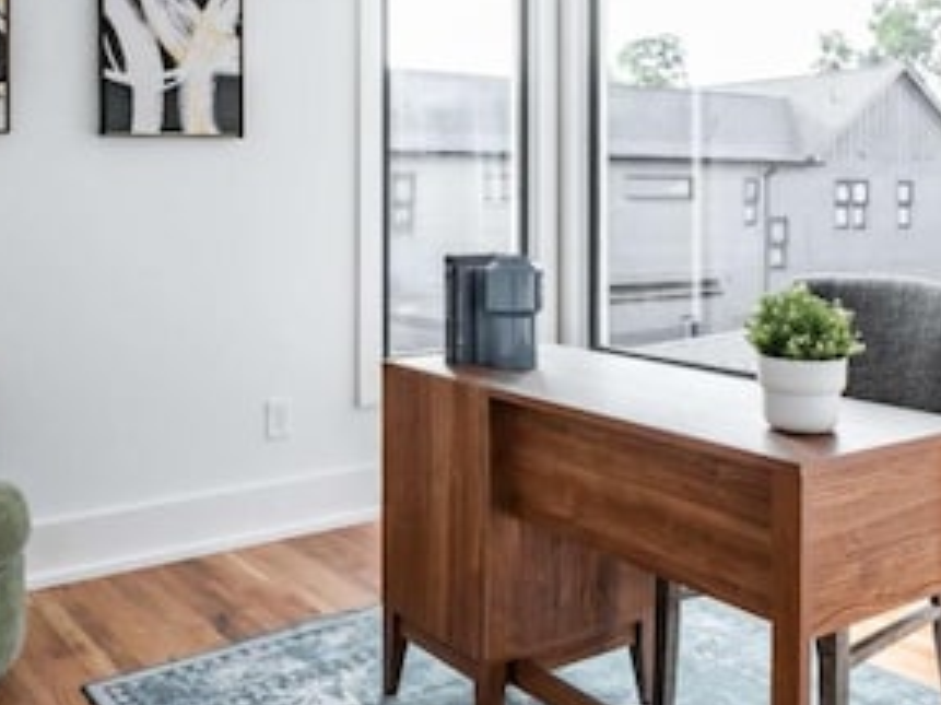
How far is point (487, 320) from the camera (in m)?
2.45
